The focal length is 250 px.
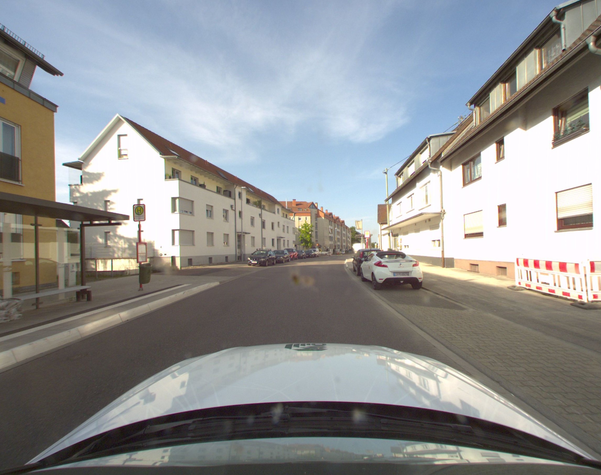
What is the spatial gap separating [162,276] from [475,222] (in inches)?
662

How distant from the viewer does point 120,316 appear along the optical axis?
5691 millimetres

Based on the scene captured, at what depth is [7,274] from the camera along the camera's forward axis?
20.0 feet

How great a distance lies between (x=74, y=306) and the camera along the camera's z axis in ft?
21.5

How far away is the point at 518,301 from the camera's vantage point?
6573 millimetres

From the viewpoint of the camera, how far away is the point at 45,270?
34.0 ft

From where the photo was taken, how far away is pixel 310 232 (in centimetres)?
7730

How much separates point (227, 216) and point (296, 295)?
23.3 m

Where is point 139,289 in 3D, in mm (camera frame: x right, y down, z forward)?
(-5909, 1910, 9305)

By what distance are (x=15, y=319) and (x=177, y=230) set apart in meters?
17.1

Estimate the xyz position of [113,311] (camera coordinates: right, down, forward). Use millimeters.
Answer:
(-4272, 1676, 5769)

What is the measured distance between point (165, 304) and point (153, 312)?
1.04 meters

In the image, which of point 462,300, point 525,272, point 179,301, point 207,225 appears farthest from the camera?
point 207,225

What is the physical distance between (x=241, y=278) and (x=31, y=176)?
9.25 meters

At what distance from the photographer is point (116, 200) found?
22.4m

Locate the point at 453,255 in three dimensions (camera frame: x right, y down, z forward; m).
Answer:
(9.02, 1.06, 14.88)

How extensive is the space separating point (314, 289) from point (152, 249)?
1844cm

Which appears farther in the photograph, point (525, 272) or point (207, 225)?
point (207, 225)

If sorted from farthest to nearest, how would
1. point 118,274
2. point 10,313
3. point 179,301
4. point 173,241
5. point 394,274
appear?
point 173,241
point 118,274
point 394,274
point 179,301
point 10,313

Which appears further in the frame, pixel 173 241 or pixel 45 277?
pixel 173 241

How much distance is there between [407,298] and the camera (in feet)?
24.2

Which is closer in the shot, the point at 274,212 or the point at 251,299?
the point at 251,299

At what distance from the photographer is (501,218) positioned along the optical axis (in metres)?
10.8
